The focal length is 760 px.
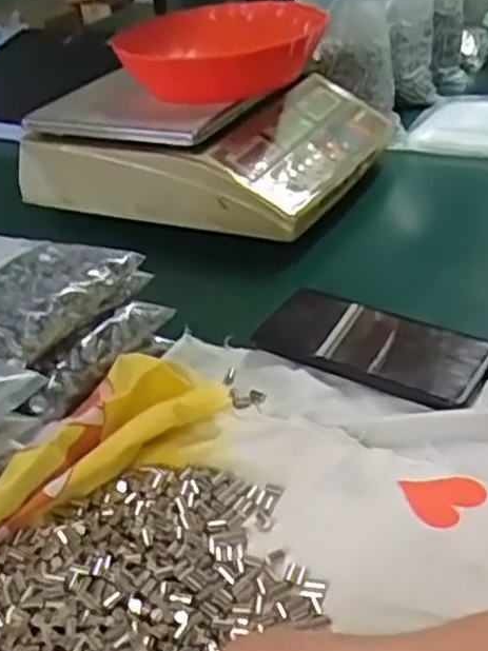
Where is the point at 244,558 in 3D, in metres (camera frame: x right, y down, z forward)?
(0.000, 0.127, 0.403)

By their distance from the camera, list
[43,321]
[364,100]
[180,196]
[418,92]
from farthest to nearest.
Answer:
[418,92] → [364,100] → [180,196] → [43,321]

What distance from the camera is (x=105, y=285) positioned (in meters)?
0.51

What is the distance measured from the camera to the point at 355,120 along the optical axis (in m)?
0.83

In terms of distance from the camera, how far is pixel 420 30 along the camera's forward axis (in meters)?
0.95

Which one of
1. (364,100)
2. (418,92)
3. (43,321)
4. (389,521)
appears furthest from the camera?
(418,92)

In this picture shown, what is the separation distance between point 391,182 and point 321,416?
0.48 meters

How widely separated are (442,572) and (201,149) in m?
0.44

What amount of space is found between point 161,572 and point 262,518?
6.9cm

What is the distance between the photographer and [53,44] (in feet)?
4.88

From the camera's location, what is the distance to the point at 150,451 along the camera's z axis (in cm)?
47.9

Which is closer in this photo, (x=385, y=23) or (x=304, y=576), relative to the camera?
(x=304, y=576)

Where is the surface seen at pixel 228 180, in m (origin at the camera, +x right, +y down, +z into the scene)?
(-0.014, -0.127, 0.683)

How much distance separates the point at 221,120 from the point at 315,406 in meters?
0.32

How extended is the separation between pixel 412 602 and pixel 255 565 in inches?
3.29

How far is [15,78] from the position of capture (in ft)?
5.15

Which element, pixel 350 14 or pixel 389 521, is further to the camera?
pixel 350 14

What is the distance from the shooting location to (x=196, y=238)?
2.424ft

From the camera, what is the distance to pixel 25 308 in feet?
1.53

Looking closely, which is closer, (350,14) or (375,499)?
(375,499)

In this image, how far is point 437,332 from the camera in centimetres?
54.6

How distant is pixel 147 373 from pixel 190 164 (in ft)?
0.88

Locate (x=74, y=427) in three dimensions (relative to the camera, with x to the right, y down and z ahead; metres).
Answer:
(-0.100, 0.060, 0.439)
